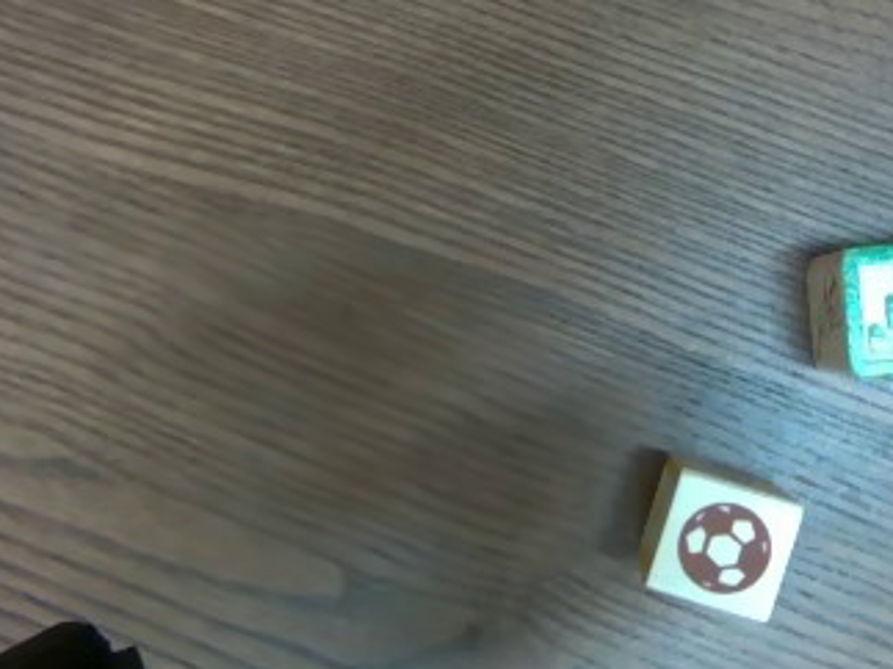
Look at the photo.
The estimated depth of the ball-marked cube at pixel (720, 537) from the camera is 21 cm.
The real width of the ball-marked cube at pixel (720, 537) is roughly 3 cm.
